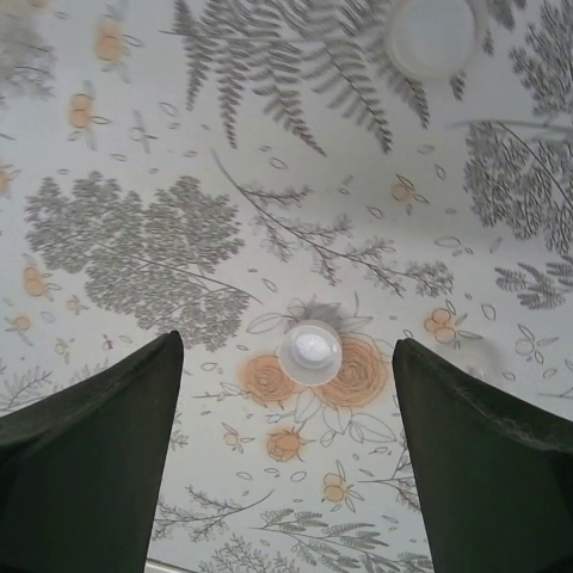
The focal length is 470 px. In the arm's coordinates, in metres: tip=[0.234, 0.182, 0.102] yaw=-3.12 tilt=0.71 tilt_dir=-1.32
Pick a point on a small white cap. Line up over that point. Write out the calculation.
Small white cap: at (309, 351)
Spot straight below the gripper: (323, 293)
Error right in the picture ≈ -0.006 m
Error up in the picture ≈ -0.028 m
Picture right, in the arm's axes = (cos(yaw), sin(yaw)) = (cos(-3.12), sin(-3.12)) = (-1.000, -0.022)
Picture up, in the arm's axes = (-sin(yaw), cos(yaw)) = (0.022, -1.000)
Move = error right × picture right + error up × picture up = -0.006 × (-1.000, -0.022) + (-0.028) × (0.022, -1.000) = (0.005, 0.028) m
New position = tip + move = (0.234, 0.182) + (0.005, 0.028) = (0.239, 0.210) m
Distance to move = √(0.005² + 0.028²) = 0.028 m
Lined up before moving (within 0.02 m)? 0.028 ≥ 0.02, so no
